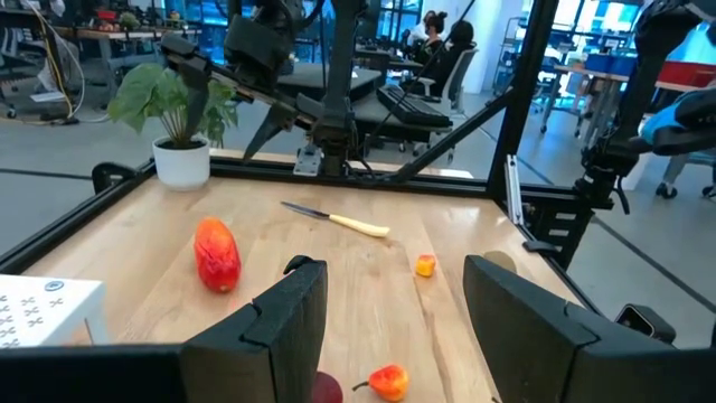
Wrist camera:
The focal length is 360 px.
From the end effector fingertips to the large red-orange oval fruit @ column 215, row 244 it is 38.1 cm.
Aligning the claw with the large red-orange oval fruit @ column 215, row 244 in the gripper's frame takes 18.8 cm left and 14.0 cm down.
